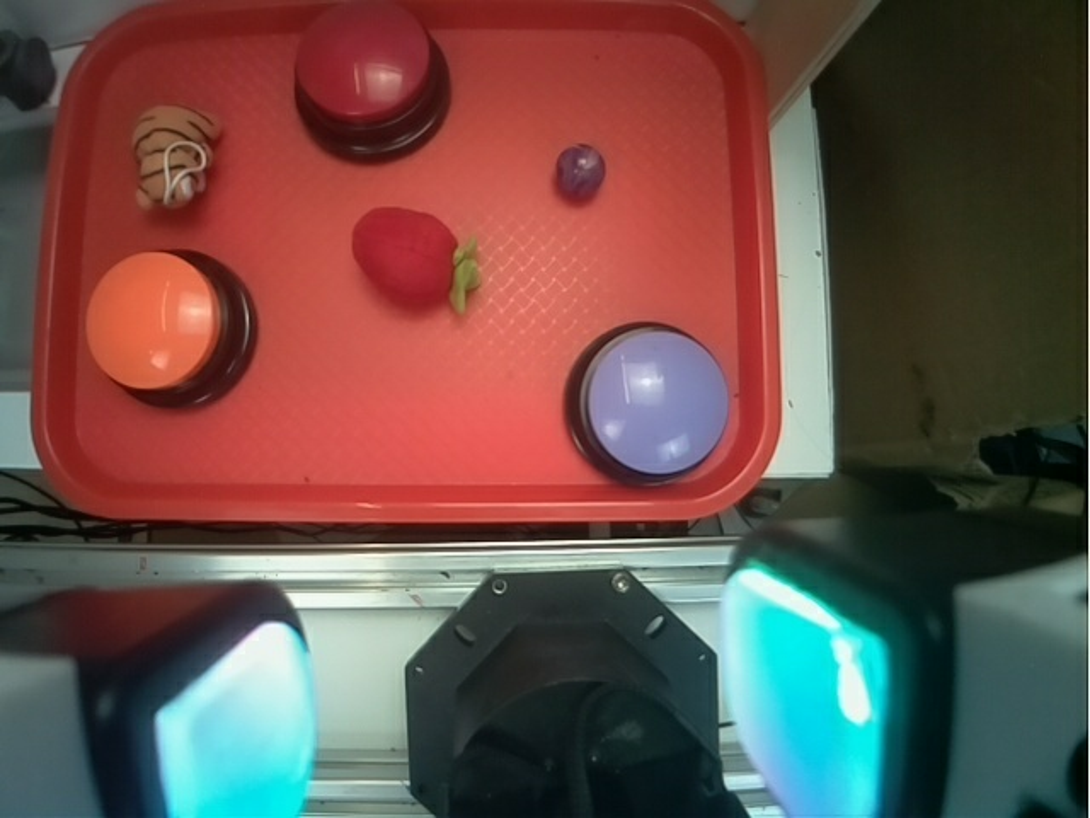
The purple button at [653, 403] stays where it is. Does the striped plush tiger need to be moved left or right to reach it?
Right.
quick one: in the image, would the red plush strawberry at [409, 256] go down or up to get to the purple button at [653, 403]?
Down.
Would you say the tiny glossy purple marbled ball is narrower than 1 cm?
Nope.
With the purple button at [653, 403] as the reference, is the red button at [372, 70] down or up on screen?
Up.
Measured against the purple button at [653, 403], does the red tray at [409, 469] sit left or right in the frame?
Left.
Which way, up or down in the image, would the red tray at [409, 469] have to slide to end up at the red plush strawberry at [409, 256]?
Up.
